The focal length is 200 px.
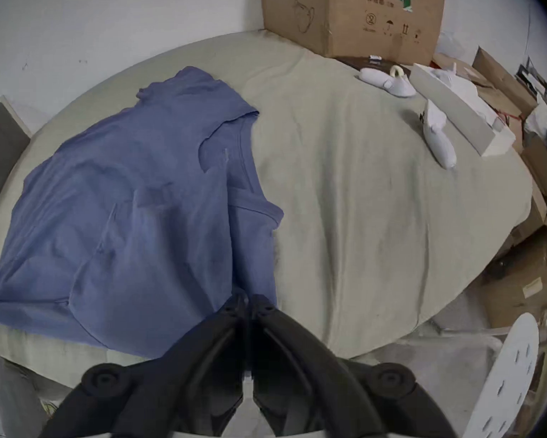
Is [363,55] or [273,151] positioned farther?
[363,55]

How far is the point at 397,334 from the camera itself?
0.144 m

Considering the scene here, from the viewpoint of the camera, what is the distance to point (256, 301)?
0.321ft

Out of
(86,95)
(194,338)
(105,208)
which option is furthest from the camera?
(86,95)

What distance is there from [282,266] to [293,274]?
0.50 inches

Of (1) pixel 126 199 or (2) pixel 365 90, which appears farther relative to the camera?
(2) pixel 365 90

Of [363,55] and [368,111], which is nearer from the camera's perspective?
[368,111]

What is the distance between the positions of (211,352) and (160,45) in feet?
3.779

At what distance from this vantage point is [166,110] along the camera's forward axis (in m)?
0.319

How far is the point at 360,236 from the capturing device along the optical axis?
19.1 cm

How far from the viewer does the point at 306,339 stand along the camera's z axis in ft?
0.225

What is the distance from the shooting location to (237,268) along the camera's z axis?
15.9 centimetres

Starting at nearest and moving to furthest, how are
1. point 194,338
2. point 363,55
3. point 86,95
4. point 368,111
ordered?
point 194,338 < point 368,111 < point 363,55 < point 86,95

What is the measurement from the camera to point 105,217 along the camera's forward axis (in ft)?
0.645

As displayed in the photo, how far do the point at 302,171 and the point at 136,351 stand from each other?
9.78 inches

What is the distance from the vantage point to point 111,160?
258 millimetres

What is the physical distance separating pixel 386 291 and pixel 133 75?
955mm

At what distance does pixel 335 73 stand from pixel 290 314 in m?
0.486

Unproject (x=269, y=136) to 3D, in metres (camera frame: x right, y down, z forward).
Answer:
(-0.004, -0.113, 0.262)

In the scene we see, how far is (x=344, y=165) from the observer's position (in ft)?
0.773

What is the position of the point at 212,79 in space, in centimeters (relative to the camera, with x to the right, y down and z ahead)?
(-12.7, -31.6, 37.1)

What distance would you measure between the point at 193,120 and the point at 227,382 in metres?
0.345

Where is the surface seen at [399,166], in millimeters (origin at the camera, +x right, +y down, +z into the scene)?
(174, -69, 238)
